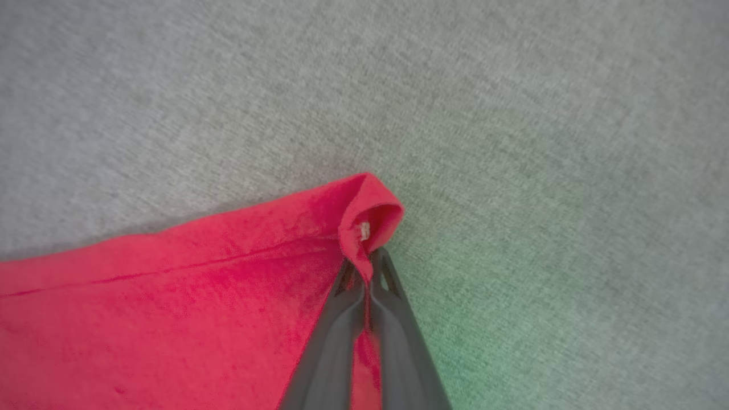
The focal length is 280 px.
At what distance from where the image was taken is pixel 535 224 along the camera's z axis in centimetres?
10.7

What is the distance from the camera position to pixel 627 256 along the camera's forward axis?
11.2cm

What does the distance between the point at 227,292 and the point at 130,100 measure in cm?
7.4

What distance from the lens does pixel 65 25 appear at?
3.58 inches

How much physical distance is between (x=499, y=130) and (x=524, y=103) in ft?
0.044

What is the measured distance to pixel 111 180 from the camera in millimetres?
98

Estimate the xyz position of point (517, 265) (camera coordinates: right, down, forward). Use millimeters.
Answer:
(59, 24, 109)

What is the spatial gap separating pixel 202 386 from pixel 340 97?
0.115 metres

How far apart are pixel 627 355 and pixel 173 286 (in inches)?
7.33

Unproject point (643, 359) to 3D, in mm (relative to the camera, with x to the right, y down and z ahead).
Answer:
(123, 68, 119)

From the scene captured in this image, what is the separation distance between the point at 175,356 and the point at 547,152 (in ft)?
0.513

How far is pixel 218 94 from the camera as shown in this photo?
3.76 inches

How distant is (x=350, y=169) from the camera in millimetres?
100

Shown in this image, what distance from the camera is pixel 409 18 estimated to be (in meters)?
0.098

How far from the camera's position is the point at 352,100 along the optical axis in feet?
0.323

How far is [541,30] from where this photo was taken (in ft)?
0.328

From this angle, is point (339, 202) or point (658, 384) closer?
point (339, 202)

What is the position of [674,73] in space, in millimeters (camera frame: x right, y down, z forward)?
(120, -51, 103)

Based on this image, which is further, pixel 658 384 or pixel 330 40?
pixel 658 384

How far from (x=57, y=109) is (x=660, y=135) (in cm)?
22.3
